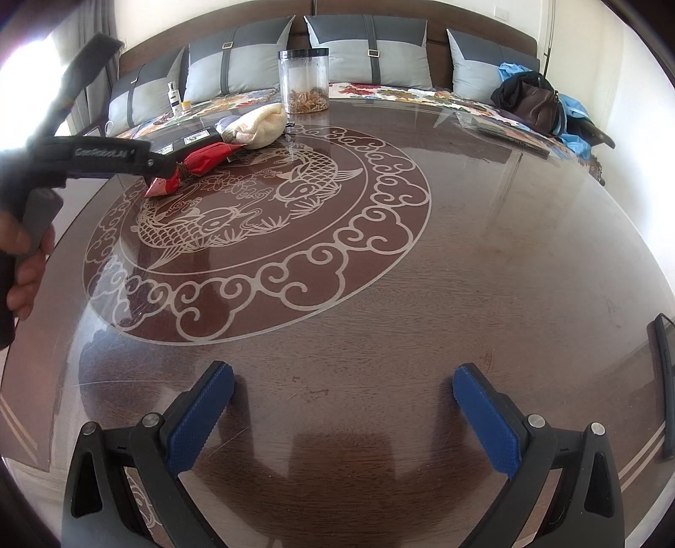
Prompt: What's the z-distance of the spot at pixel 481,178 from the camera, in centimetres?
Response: 23.3 cm

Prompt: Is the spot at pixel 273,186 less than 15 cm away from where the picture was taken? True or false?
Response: false

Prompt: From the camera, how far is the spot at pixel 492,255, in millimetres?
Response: 163 mm

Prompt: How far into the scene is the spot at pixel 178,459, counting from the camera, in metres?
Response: 0.053 m

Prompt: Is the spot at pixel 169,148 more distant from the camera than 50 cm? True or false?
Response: false

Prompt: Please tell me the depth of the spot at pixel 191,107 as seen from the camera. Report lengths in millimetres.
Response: 844 mm

